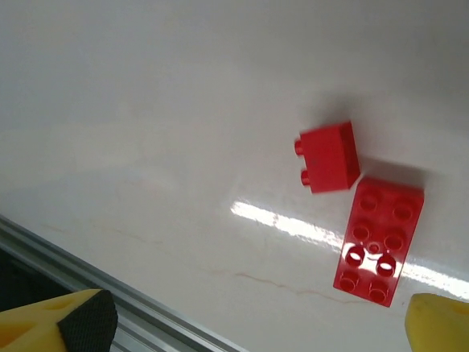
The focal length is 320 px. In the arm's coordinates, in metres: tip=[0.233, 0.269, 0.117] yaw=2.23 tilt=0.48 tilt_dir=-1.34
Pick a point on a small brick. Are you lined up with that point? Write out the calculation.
Small brick: pixel (329, 155)
Where the gripper would land: (337, 206)
Offset right in the picture ≈ 0.001 m
Offset up in the picture ≈ 0.035 m
Picture right, in the arm's axes = (cos(yaw), sin(yaw)) = (cos(2.23), sin(2.23)) = (-0.612, 0.790)
Picture up, in the arm's axes = (-sin(yaw), cos(yaw)) = (-0.790, -0.612)
Move = offset right · picture right + offset up · picture up = 0.001 · (-0.612, 0.790) + 0.035 · (-0.790, -0.612) = (-0.028, -0.021) m
Target = tip + move = (0.233, 0.269) + (-0.028, -0.021) = (0.205, 0.248) m
Length of the move = √((-0.028)² + (-0.021)²) = 0.035 m
Lined up (within 0.02 m)? 0.035 ≥ 0.02, so no
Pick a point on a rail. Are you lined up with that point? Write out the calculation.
Rail: pixel (160, 338)
Where the gripper would land: (337, 206)
Offset right in the picture ≈ -0.156 m
Offset up in the picture ≈ -0.156 m
Picture right, in the arm's axes = (cos(yaw), sin(yaw)) = (cos(2.23), sin(2.23)) = (-0.612, 0.790)
Picture up, in the arm's axes = (-sin(yaw), cos(yaw)) = (-0.790, -0.612)
Move = offset right · picture right + offset up · picture up = -0.156 · (-0.612, 0.790) + (-0.156) · (-0.790, -0.612) = (0.219, -0.028) m
Target = tip + move = (0.233, 0.269) + (0.219, -0.028) = (0.452, 0.241) m
Length of the move = √(0.219² + (-0.028)²) = 0.221 m
Lined up (within 0.02 m)? 0.221 ≥ 0.02, so no
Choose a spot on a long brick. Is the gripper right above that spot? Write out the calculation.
Long brick: pixel (379, 240)
Where the gripper would land: (337, 206)
Offset right in the picture ≈ 0.026 m
Offset up in the picture ≈ -0.009 m
Picture right, in the arm's axes = (cos(yaw), sin(yaw)) = (cos(2.23), sin(2.23)) = (-0.612, 0.790)
Picture up, in the arm's axes = (-sin(yaw), cos(yaw)) = (-0.790, -0.612)
Move = offset right · picture right + offset up · picture up = 0.026 · (-0.612, 0.790) + (-0.009) · (-0.790, -0.612) = (-0.009, 0.026) m
Target = tip + move = (0.233, 0.269) + (-0.009, 0.026) = (0.224, 0.295) m
Length of the move = √((-0.009)² + 0.026²) = 0.028 m
Lined up (within 0.02 m)? 0.028 ≥ 0.02, so no
